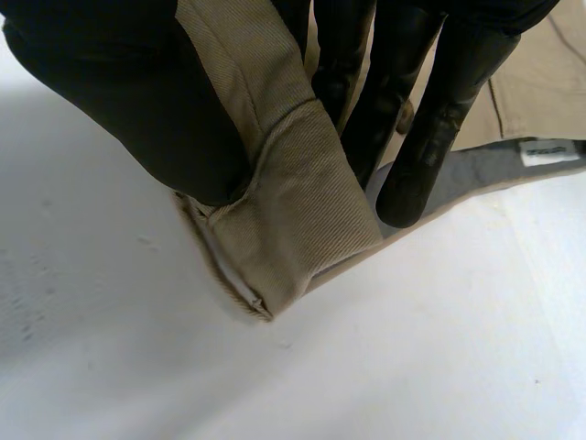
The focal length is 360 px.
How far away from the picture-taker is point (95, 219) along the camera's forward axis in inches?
4.69

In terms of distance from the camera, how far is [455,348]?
17.8 cm

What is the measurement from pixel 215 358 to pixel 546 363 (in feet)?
0.651

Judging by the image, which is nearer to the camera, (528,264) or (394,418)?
(394,418)

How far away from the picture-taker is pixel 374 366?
155mm

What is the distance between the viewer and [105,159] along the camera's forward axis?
0.407 ft

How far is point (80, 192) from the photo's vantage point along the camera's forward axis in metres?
0.119

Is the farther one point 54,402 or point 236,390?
point 236,390

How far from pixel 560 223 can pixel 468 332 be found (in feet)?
0.421

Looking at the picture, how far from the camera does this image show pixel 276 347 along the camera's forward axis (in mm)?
137

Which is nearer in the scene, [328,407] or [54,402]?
[54,402]

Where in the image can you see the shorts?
(294, 192)

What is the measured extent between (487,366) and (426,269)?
6.3 centimetres

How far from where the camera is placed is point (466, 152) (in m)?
0.217

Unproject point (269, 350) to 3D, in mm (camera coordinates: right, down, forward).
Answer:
(-8, 50, 135)

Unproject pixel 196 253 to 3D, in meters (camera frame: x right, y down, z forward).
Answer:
(-0.034, 0.013, 0.131)

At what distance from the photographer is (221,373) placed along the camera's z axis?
126 mm

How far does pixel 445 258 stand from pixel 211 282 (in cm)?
12.4
